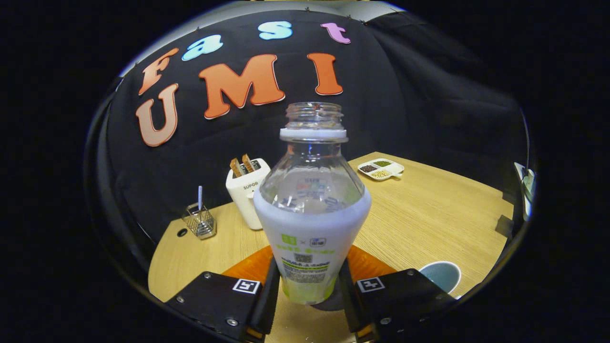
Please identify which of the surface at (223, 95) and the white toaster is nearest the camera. white toaster
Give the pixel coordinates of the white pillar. No white pillar visible
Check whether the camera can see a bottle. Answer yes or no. Yes
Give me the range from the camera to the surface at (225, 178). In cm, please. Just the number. 59.3
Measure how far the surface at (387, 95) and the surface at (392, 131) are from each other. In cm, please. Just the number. 27.8
